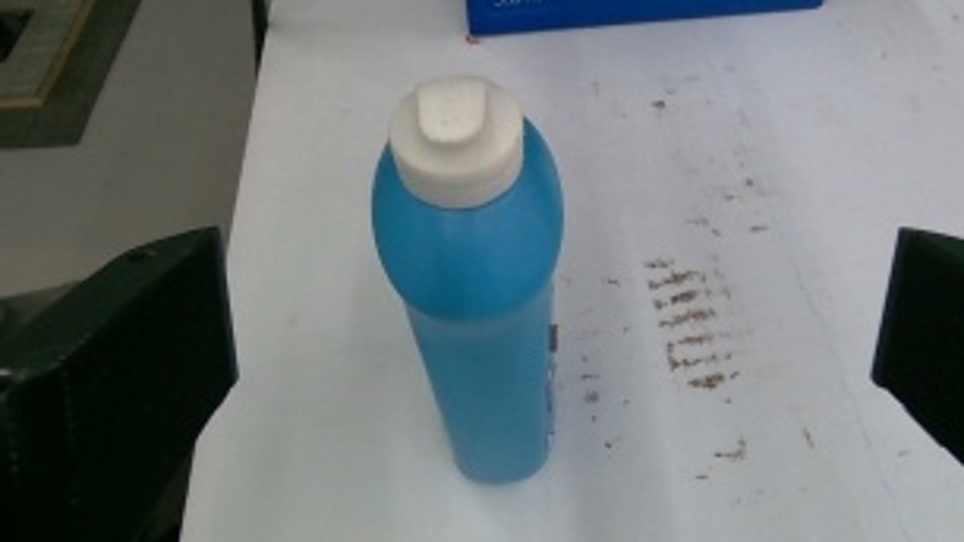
Q: Quick one: is the cap at (455, 127) under 0.7 inches wide?
A: Nope.
Q: So how far away from us is the bottle at (464, 193) in this picture in inches? Roughly is fine. Reply in plain English.
A: That's 6 inches.
